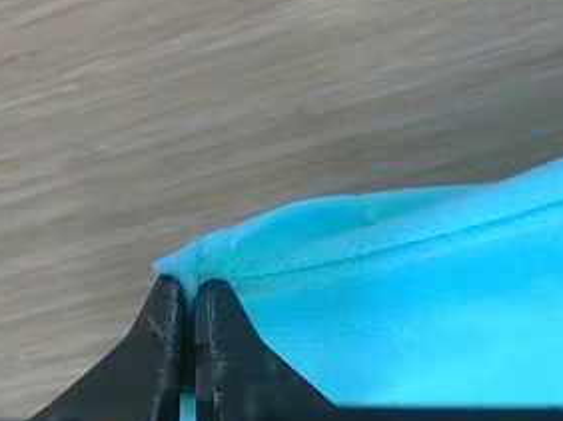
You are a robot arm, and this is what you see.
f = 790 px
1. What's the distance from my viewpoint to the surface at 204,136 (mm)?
290 mm
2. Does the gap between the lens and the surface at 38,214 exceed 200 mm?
Yes
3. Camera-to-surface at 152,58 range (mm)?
295 mm
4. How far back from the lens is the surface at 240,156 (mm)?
287 mm
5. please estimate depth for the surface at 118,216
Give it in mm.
292 mm
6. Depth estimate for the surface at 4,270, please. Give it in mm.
297 mm
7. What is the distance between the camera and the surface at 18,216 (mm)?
298 mm
